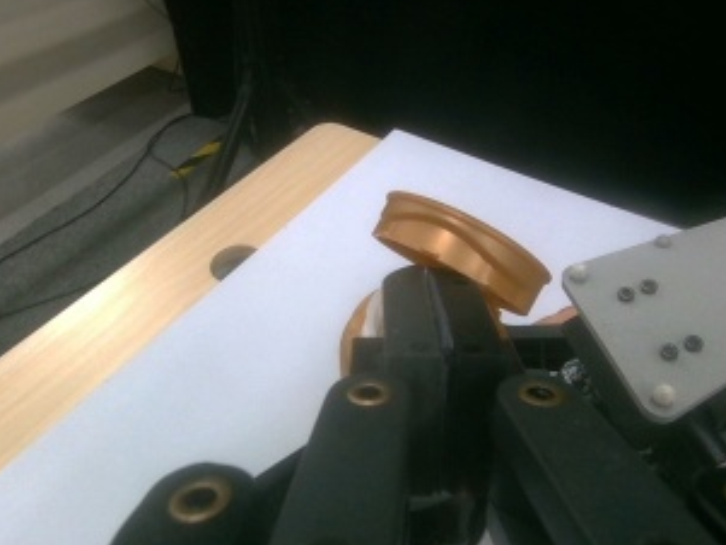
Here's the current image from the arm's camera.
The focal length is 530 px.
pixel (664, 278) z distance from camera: 150 mm
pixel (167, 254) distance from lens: 495 mm
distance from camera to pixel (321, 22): 1092 mm
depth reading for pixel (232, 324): 415 mm
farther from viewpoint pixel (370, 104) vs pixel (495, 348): pixel (370, 104)
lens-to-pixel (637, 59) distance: 708 mm
